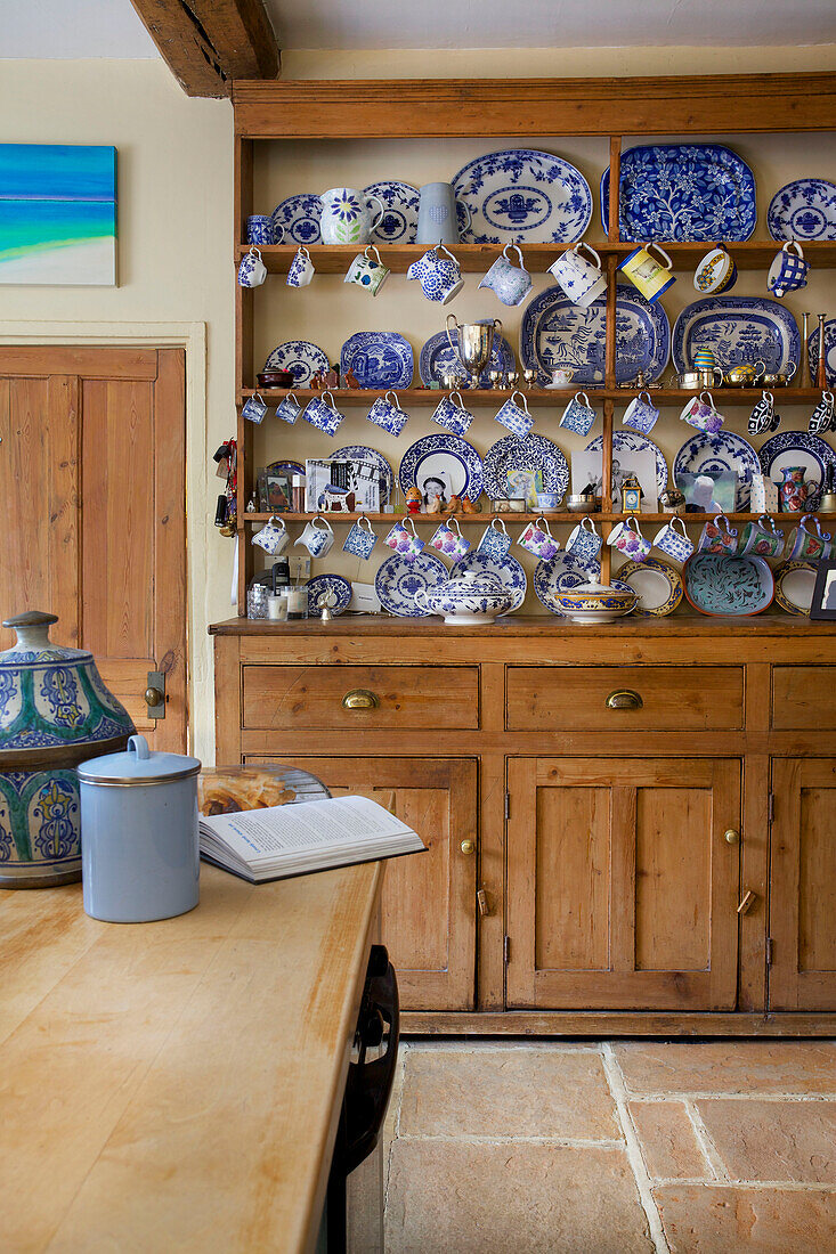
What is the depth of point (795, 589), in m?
2.951
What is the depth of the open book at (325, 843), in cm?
113.5
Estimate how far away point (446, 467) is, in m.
2.984
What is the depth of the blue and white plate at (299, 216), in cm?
294.5
